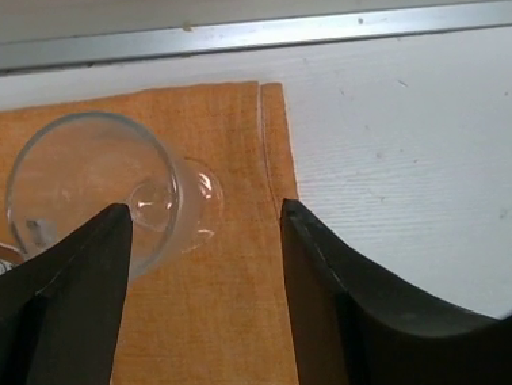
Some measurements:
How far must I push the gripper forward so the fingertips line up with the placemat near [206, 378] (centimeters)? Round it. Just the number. 2
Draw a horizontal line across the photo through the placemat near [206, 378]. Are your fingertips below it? no
